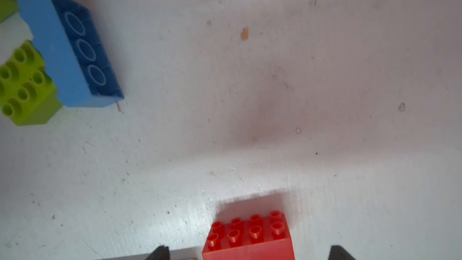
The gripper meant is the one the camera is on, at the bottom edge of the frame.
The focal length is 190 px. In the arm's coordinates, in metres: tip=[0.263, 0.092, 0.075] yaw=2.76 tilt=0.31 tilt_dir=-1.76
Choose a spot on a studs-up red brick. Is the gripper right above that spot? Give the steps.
Studs-up red brick: at (247, 245)
Spot straight below the gripper: (250, 197)
Offset right in the picture ~ -0.001 m
Offset up in the picture ~ -0.023 m
Picture right, in the arm's axes = (cos(yaw), sin(yaw)) = (cos(2.76), sin(2.76)) = (-0.928, 0.372)
Picture up, in the arm's axes = (-sin(yaw), cos(yaw)) = (-0.372, -0.928)
Move = offset right * picture right + offset up * picture up = -0.001 * (-0.928, 0.372) + (-0.023) * (-0.372, -0.928) = (0.009, 0.021) m
New position = tip + move = (0.263, 0.092) + (0.009, 0.021) = (0.272, 0.113) m
Distance to move = sqrt(0.009**2 + 0.021**2) = 0.023 m
Lined up (within 0.02 m)? 0.023 >= 0.02, so no
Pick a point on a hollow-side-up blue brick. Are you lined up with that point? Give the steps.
Hollow-side-up blue brick: at (67, 42)
Spot straight below the gripper: (250, 197)
Offset right in the picture ~ -0.107 m
Offset up in the picture ~ 0.104 m
Picture right, in the arm's axes = (cos(yaw), sin(yaw)) = (cos(2.76), sin(2.76)) = (-0.928, 0.372)
Picture up, in the arm's axes = (-sin(yaw), cos(yaw)) = (-0.372, -0.928)
Move = offset right * picture right + offset up * picture up = -0.107 * (-0.928, 0.372) + 0.104 * (-0.372, -0.928) = (0.061, -0.136) m
New position = tip + move = (0.263, 0.092) + (0.061, -0.136) = (0.324, -0.044) m
Distance to move = sqrt(0.061**2 + (-0.136)**2) = 0.149 m
Lined up (within 0.02 m)? 0.149 >= 0.02, so no
